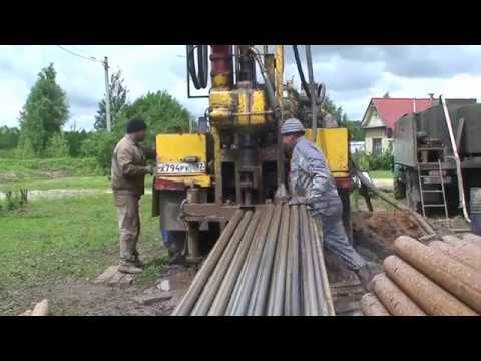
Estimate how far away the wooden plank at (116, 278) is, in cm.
651.8
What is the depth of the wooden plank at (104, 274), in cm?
685.2
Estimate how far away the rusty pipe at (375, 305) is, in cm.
433.6
